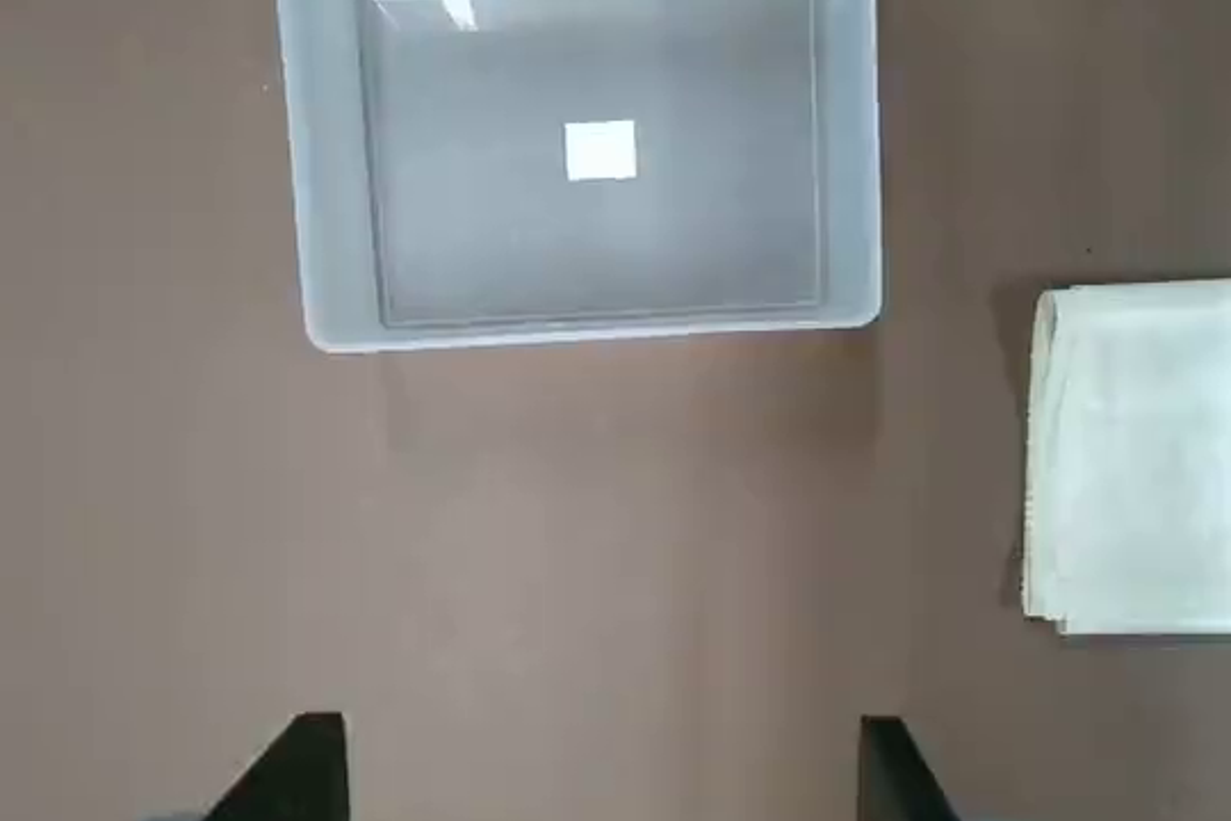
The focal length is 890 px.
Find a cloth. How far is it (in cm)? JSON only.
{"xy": [1207, 413], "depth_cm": 58.7}
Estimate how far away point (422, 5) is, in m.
0.569
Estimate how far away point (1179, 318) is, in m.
0.579
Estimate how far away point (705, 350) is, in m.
0.596
